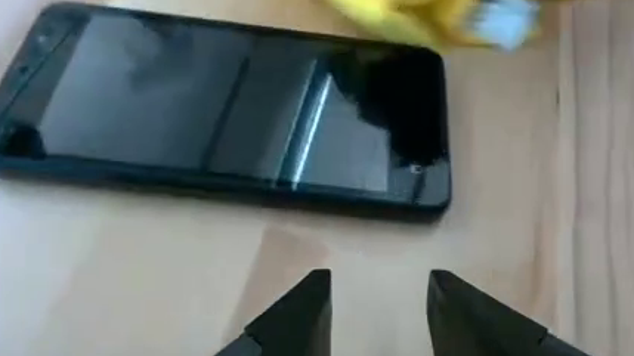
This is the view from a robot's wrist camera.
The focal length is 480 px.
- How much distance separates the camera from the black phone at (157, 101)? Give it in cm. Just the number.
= 16.6
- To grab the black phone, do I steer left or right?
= left
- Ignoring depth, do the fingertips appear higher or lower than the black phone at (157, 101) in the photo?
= lower
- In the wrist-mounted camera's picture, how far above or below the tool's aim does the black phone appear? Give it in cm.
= up 3.4
